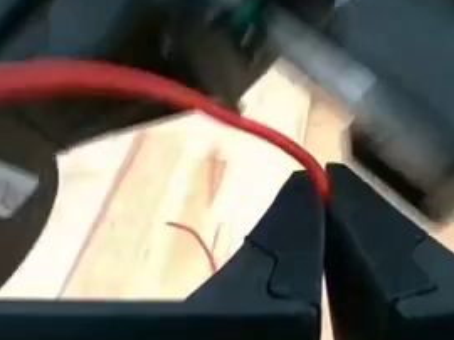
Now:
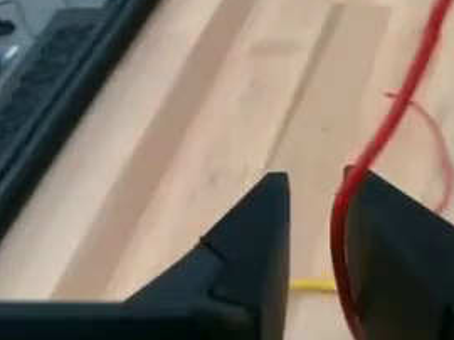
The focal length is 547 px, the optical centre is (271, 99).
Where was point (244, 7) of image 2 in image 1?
hidden
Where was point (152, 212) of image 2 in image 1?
out of view
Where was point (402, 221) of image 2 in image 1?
on the gripper
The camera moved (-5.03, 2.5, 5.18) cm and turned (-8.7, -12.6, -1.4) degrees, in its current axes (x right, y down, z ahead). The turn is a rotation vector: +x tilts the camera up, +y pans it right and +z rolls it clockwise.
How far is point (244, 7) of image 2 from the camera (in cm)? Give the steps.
Match in image 1: hidden, so can't triangulate
Estimated depth ≈ 39.8 cm
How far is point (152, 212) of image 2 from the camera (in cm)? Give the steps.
Match in image 1: out of view, so can't triangulate
Estimated depth ≈ 30.4 cm
